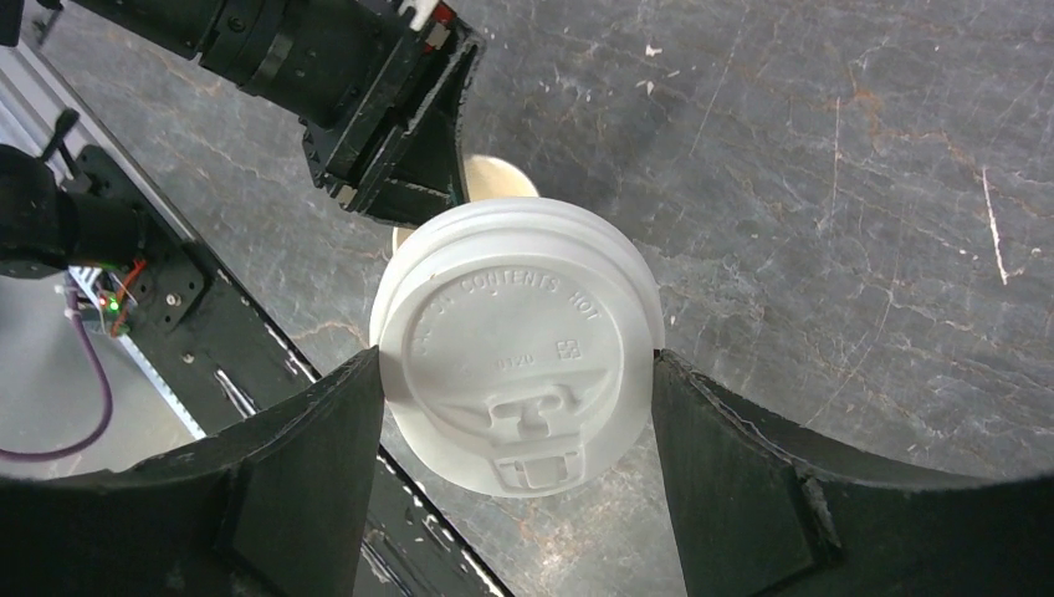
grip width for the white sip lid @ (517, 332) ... 3 inches.
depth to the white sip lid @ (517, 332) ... 6 inches.
